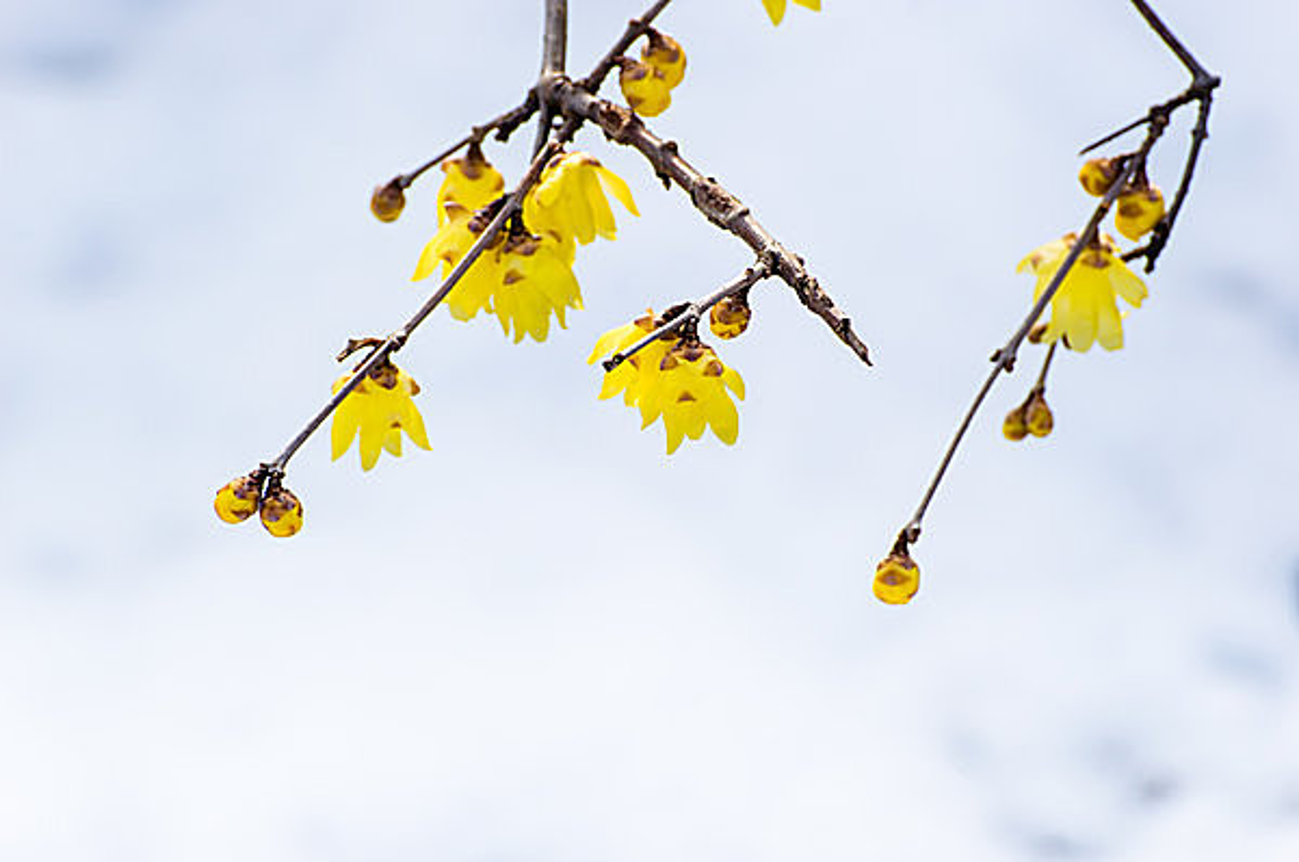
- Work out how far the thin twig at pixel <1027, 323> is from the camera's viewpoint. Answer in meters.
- Roughly 0.387 m.
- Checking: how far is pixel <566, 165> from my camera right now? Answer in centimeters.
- The depth is 47.3 cm.
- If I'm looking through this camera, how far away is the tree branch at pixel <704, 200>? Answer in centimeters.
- Close to 47.7 cm.
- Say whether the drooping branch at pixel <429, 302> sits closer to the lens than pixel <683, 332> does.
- yes
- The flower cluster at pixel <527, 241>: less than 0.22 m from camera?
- no
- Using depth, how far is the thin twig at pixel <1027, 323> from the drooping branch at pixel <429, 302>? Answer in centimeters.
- Around 12.2 cm, point to point.
